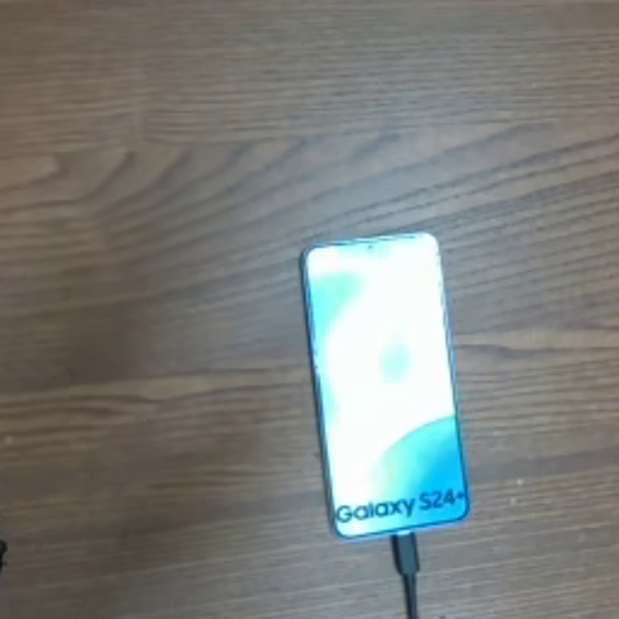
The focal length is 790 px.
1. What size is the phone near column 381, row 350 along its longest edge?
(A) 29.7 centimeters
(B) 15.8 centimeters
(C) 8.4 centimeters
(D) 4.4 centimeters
B
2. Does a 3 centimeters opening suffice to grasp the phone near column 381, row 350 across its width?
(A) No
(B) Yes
A
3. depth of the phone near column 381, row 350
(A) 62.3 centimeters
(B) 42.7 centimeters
B
